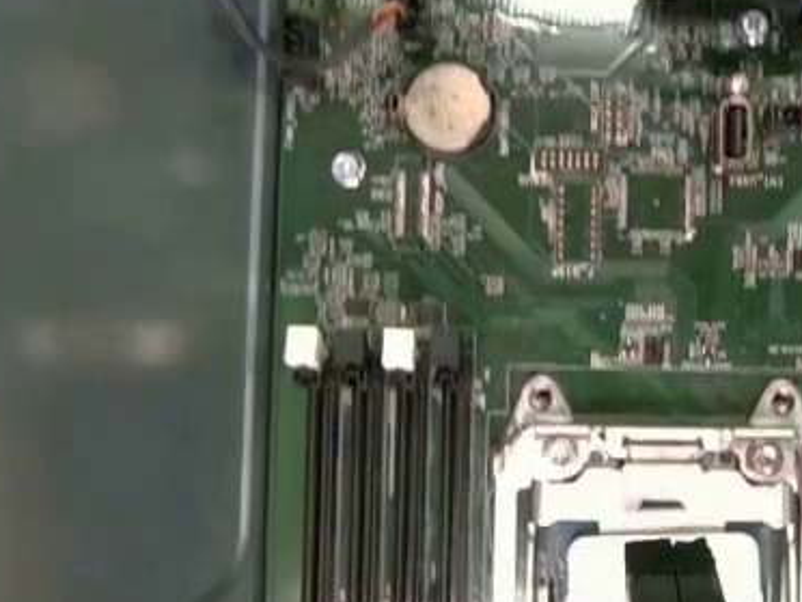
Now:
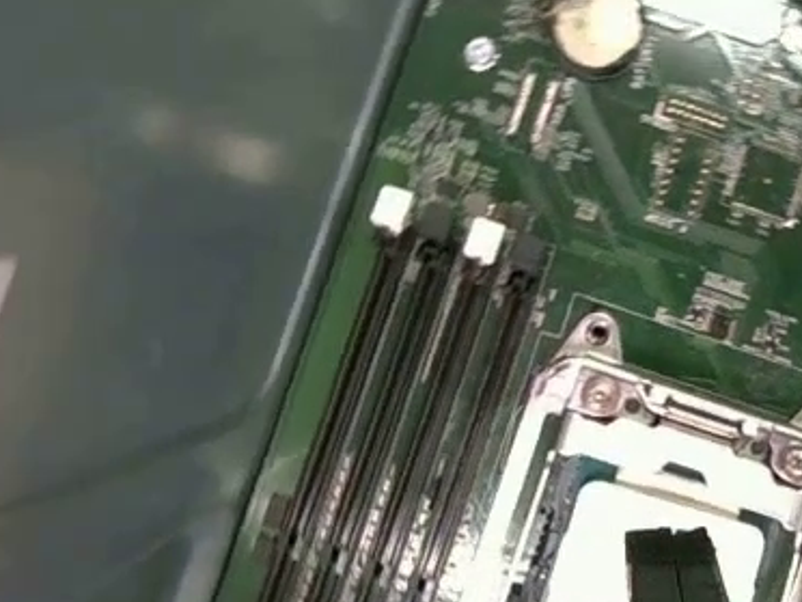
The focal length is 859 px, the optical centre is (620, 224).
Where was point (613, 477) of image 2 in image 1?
[596, 530]
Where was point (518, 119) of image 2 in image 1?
[402, 219]
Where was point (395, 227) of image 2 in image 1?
[312, 363]
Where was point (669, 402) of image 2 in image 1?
[627, 442]
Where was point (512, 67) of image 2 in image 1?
[381, 172]
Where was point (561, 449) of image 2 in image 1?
[539, 520]
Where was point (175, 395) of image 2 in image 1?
out of view
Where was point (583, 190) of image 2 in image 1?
[485, 267]
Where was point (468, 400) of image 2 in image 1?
[438, 501]
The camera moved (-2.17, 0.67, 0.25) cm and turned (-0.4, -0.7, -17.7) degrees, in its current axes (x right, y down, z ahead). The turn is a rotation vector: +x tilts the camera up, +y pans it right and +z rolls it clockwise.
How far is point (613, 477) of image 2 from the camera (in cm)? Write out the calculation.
Same point in image 1: (596, 530)
Lens distortion: small
Without the rotation = (596, 530) rotated by (0.4, 0.7, 17.7) degrees = (516, 503)
Shift in x = 516 − 613 = -97 px
Pixels from centre = 516 − 620 = -104 px
Depth = (focal length × move right − pixels from centre × move ahead) ÷ shift = (859 × (-2.17) − (-104) × 0.25) ÷ (-97) = (-1864.03 − (-26)) ÷ (-97) = -1838.03 ÷ (-97) = 18.9 cm
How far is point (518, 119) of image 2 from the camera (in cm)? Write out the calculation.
Same point in image 1: (402, 219)
Lens distortion: small
Without the rotation = (402, 219) rotated by (0.4, 0.7, 17.7) degrees = (426, 149)
Shift in x = 426 − 518 = -92 px
Pixels from centre = 426 − 620 = -194 px
Depth = (focal length × move right − pixels from centre × move ahead) ÷ shift = (859 × (-2.17) − (-194) × 0.25) ÷ (-92) = (-1864.03 − (-48.5)) ÷ (-92) = -1815.53 ÷ (-92) = 19.7 cm
